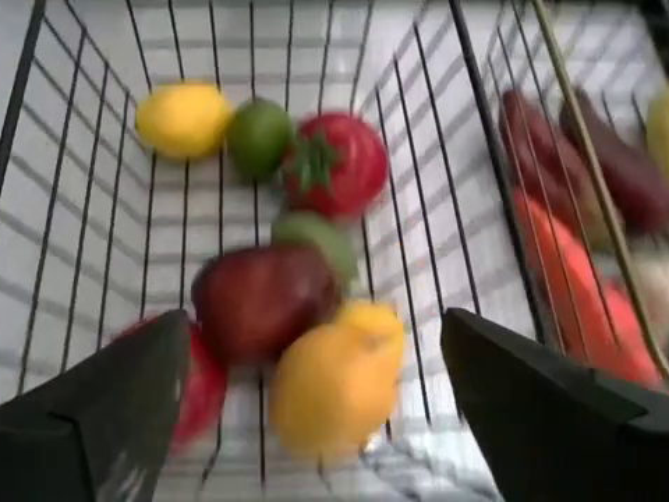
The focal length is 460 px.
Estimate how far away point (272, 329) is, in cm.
22.1
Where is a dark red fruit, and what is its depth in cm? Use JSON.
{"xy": [262, 299], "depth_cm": 22.2}
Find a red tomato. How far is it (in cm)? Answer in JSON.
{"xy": [335, 162], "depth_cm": 27.1}
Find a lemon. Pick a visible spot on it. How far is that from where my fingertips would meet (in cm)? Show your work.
Where the fingertips would meet: at (315, 331), depth ≈ 10.9 cm
Lemon: at (183, 117), depth ≈ 30.3 cm
Ahead = object depth - fingertip depth = 30.3 - 10.9 = 19.4 cm
Right of the fingertips ≈ -6.9 cm
Down from the fingertips ≈ -10.9 cm
Straight-line distance = √(ahead² + right² + down²) = √(19.4² + (-6.9)² + (-10.9)²) = 23.3 cm
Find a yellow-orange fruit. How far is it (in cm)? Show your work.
Pixel: (335, 377)
Edges: (305, 334), (376, 429)
Span in pixels = √((376 - 305)² + (429 - 334)²) = 119 px
Physical span ≈ 5.3 cm
Depth = focal length × physical span / span in pixels = 460 × 5.3 / 119 = 20.5 cm
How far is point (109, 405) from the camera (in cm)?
6.7
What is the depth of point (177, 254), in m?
0.314
